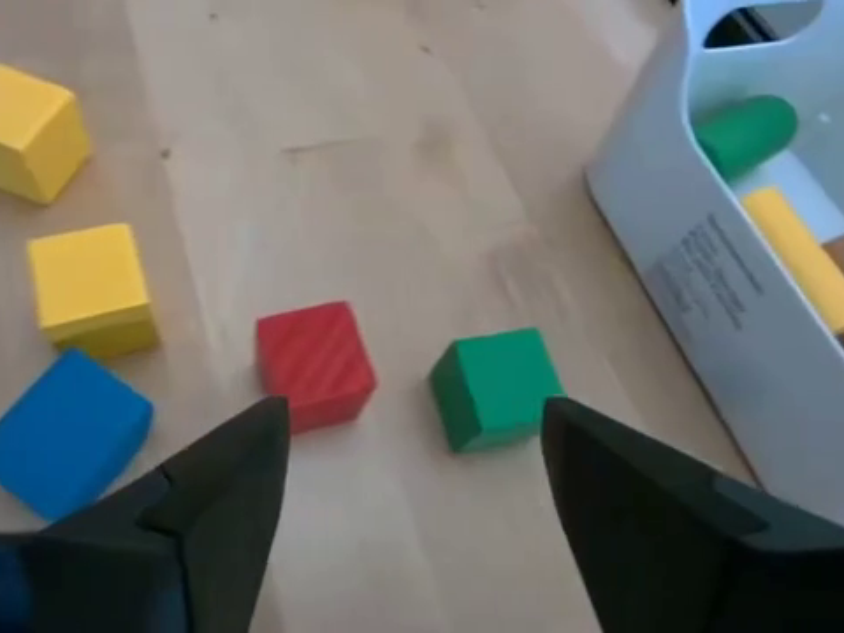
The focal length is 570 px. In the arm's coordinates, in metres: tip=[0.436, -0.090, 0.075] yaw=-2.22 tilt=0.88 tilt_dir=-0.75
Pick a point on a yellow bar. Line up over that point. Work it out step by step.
Yellow bar: at (804, 259)
Going straight down, the gripper lands at: (361, 503)
Offset right in the picture ≈ 0.162 m
Offset up in the picture ≈ 0.085 m
Picture right, in the arm's axes = (cos(yaw), sin(yaw)) = (cos(-2.22), sin(-2.22)) = (-0.605, -0.797)
Picture up, in the arm's axes = (-sin(yaw), cos(yaw)) = (0.797, -0.605)
Move = offset right * picture right + offset up * picture up = 0.162 * (-0.605, -0.797) + 0.085 * (0.797, -0.605) = (-0.030, -0.181) m
New position = tip + move = (0.436, -0.090) + (-0.030, -0.181) = (0.406, -0.271) m
Length of the move = sqrt((-0.030)^2 + (-0.181)^2) = 0.183 m
Already lined up (within 0.02 m)? 0.183 >= 0.02, so no
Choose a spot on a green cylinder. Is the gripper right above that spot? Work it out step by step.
Green cylinder: at (746, 130)
Going straight down, the gripper lands at: (361, 503)
Offset right in the picture ≈ 0.161 m
Offset up in the picture ≈ 0.151 m
Picture right, in the arm's axes = (cos(yaw), sin(yaw)) = (cos(-2.22), sin(-2.22)) = (-0.605, -0.797)
Picture up, in the arm's axes = (-sin(yaw), cos(yaw)) = (0.797, -0.605)
Move = offset right * picture right + offset up * picture up = 0.161 * (-0.605, -0.797) + 0.151 * (0.797, -0.605) = (0.023, -0.220) m
New position = tip + move = (0.436, -0.090) + (0.023, -0.220) = (0.459, -0.310) m
Length of the move = sqrt(0.023^2 + (-0.220)^2) = 0.221 m
Lined up (within 0.02 m)? 0.221 >= 0.02, so no
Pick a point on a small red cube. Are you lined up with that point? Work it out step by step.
Small red cube: at (315, 366)
Going straight down, the gripper lands at: (361, 503)
Offset right in the picture ≈ -0.018 m
Offset up in the picture ≈ 0.030 m
Picture right, in the arm's axes = (cos(yaw), sin(yaw)) = (cos(-2.22), sin(-2.22)) = (-0.605, -0.797)
Picture up, in the arm's axes = (-sin(yaw), cos(yaw)) = (0.797, -0.605)
Move = offset right * picture right + offset up * picture up = -0.018 * (-0.605, -0.797) + 0.030 * (0.797, -0.605) = (0.035, -0.004) m
New position = tip + move = (0.436, -0.090) + (0.035, -0.004) = (0.471, -0.094) m
Length of the move = sqrt(0.035^2 + (-0.004)^2) = 0.035 m
Lined up (within 0.02 m)? 0.035 >= 0.02, so no
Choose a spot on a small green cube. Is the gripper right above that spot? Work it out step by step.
Small green cube: at (493, 387)
Going straight down, the gripper lands at: (361, 503)
Offset right in the picture ≈ 0.036 m
Offset up in the picture ≈ 0.029 m
Picture right, in the arm's axes = (cos(yaw), sin(yaw)) = (cos(-2.22), sin(-2.22)) = (-0.605, -0.797)
Picture up, in the arm's axes = (-sin(yaw), cos(yaw)) = (0.797, -0.605)
Move = offset right * picture right + offset up * picture up = 0.036 * (-0.605, -0.797) + 0.029 * (0.797, -0.605) = (0.001, -0.046) m
New position = tip + move = (0.436, -0.090) + (0.001, -0.046) = (0.437, -0.136) m
Length of the move = sqrt(0.001^2 + (-0.046)^2) = 0.046 m
Lined up (within 0.02 m)? 0.046 >= 0.02, so no
